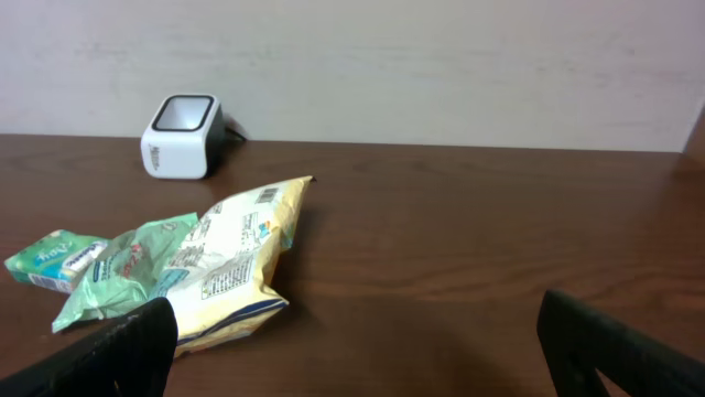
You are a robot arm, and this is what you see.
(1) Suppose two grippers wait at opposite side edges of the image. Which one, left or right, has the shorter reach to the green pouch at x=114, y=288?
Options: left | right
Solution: left
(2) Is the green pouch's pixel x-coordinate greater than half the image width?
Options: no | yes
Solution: no
